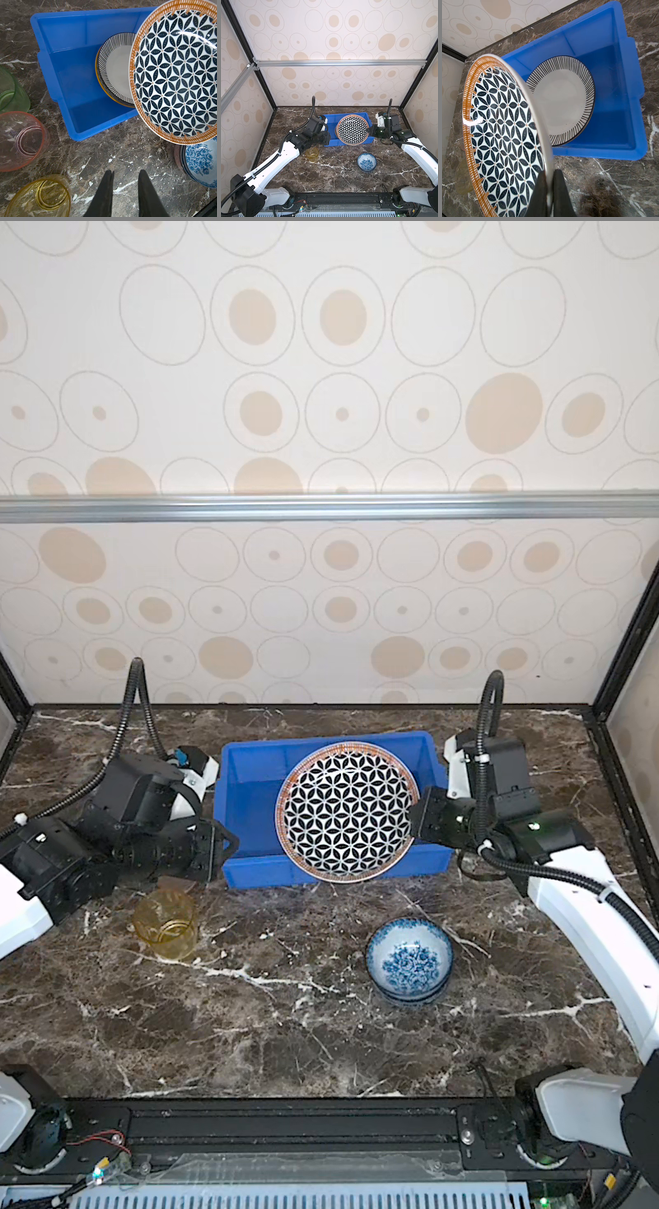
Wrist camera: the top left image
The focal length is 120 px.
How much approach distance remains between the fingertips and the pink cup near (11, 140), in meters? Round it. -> 0.13 meters
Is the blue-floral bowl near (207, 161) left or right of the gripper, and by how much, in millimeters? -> 223 millimeters to the right
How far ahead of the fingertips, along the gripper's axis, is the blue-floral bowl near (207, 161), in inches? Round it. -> 7 inches
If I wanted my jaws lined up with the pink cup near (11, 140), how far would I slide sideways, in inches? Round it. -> 9 inches to the left
